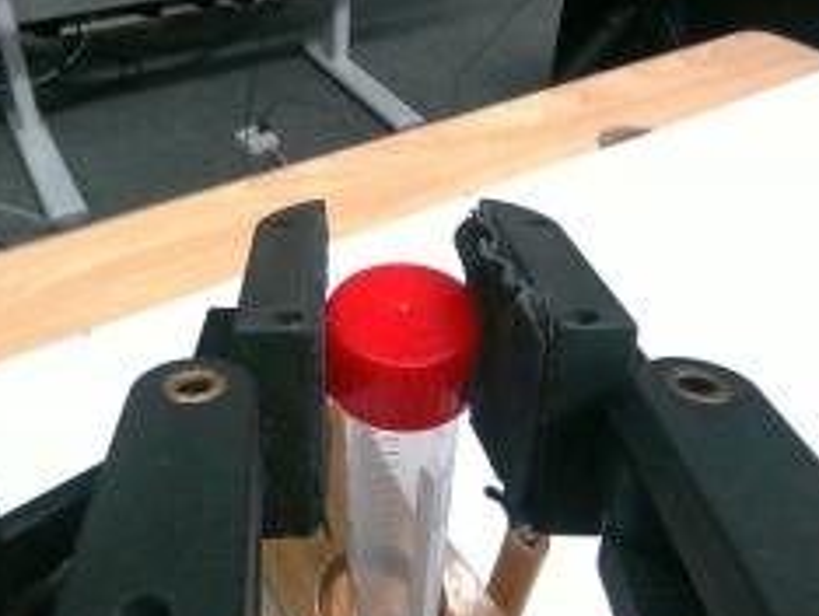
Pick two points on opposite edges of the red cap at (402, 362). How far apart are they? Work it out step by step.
Physical span ≈ 2.0 cm
Edges: (402, 267), (402, 428)
Span in the image = 428 - 267 = 161 px
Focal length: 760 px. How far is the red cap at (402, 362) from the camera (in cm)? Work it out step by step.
Distance = focal length * physical span / span in the image = 760 * 2.0 / 161 = 9.4 cm
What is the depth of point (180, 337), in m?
0.309
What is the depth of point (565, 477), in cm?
7.5
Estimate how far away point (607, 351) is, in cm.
7.0
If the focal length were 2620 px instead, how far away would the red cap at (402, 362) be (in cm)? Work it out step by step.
Distance = focal length * physical span / span in the image = 2620 * 2.0 / 161 = 32.5 cm
